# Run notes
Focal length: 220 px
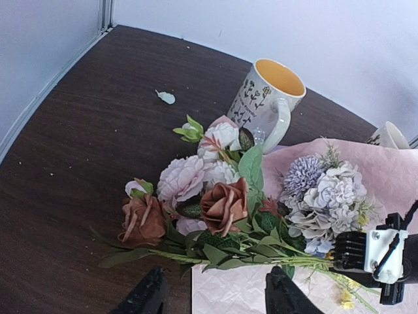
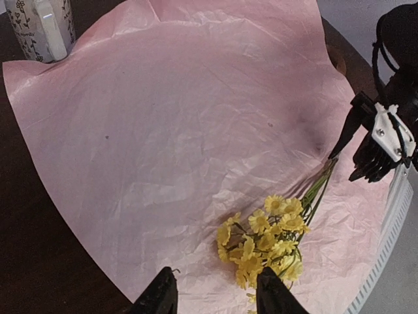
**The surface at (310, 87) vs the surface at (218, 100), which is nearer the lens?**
the surface at (218, 100)

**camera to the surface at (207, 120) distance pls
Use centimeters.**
about 26.6 centimetres

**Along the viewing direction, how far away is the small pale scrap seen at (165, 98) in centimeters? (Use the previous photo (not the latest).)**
about 35.3 centimetres

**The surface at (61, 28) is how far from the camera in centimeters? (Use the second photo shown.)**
about 20.3 centimetres

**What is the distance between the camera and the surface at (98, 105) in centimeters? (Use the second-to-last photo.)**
about 31.2 centimetres

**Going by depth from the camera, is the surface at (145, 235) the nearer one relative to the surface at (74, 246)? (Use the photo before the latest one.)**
yes

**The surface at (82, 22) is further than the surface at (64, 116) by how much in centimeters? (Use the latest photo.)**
about 6.3 centimetres

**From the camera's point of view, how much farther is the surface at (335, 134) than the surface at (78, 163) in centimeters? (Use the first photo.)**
about 23.1 centimetres

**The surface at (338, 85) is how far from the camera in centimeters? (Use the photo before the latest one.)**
about 55.9 centimetres

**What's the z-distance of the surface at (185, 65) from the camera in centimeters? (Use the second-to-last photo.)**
about 43.3 centimetres

